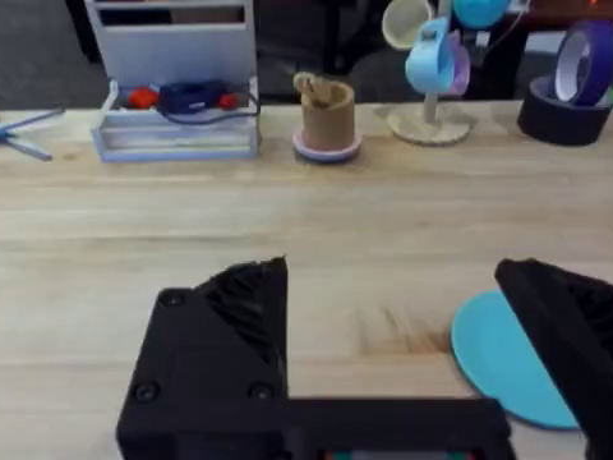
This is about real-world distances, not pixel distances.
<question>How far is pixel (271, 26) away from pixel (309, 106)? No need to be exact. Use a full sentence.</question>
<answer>Measured in 3D, the distance from pixel (271, 26) to pixel (309, 106) is 158 cm.</answer>
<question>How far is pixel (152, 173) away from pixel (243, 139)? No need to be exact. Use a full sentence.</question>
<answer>Measured in 3D, the distance from pixel (152, 173) to pixel (243, 139) is 11 cm.</answer>
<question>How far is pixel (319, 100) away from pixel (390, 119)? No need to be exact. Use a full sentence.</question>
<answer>Measured in 3D, the distance from pixel (319, 100) to pixel (390, 119) is 14 cm.</answer>
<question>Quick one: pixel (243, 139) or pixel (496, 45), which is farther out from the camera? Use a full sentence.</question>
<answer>Depth comparison of pixel (496, 45) and pixel (243, 139): the farther is pixel (496, 45).</answer>
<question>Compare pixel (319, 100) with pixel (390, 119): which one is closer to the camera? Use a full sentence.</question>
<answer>Measured from the camera, the closer of pixel (319, 100) and pixel (390, 119) is pixel (319, 100).</answer>
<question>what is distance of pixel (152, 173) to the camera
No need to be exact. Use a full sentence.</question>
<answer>Relative to the camera, pixel (152, 173) sits at a depth of 52 cm.</answer>
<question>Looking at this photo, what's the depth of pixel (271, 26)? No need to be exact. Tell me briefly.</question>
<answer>The camera is separated from pixel (271, 26) by 190 cm.</answer>
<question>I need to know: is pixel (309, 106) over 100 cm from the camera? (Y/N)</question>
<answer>N</answer>
